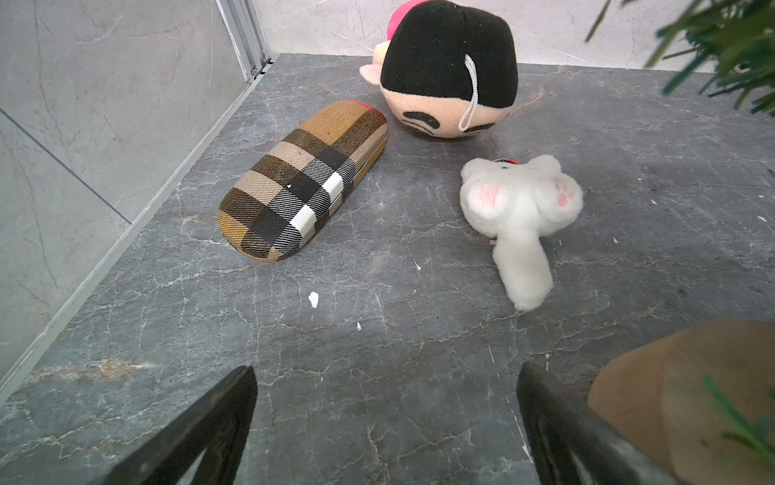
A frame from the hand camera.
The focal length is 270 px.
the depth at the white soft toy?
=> 167 mm
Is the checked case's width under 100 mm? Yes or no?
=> Yes
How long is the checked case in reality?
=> 155 mm
